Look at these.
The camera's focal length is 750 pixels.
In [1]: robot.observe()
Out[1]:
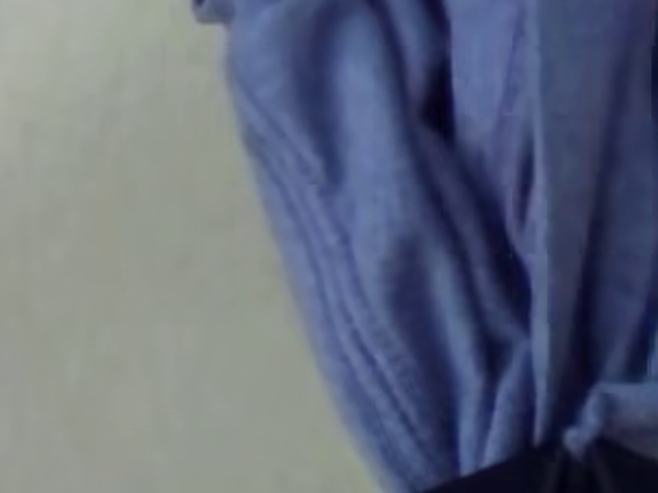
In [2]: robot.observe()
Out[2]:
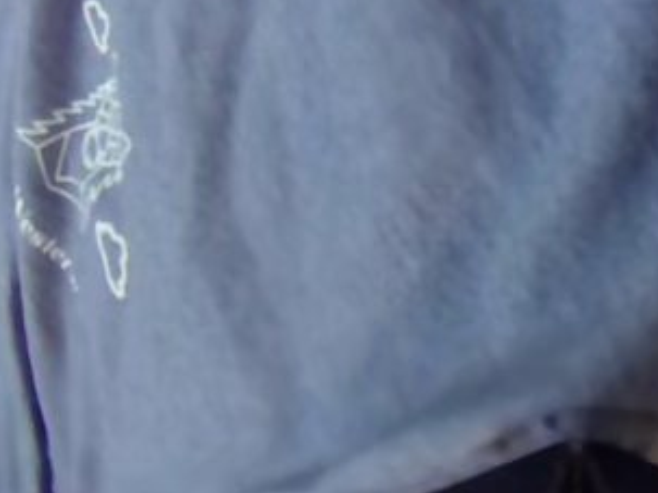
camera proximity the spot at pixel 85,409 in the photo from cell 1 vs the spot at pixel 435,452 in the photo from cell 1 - the spot at pixel 435,452 in the photo from cell 1
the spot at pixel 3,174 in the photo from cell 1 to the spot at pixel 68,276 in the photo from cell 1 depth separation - 5.2 cm
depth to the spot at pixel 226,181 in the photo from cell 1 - 25.7 cm
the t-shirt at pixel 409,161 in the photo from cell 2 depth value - 12.7 cm
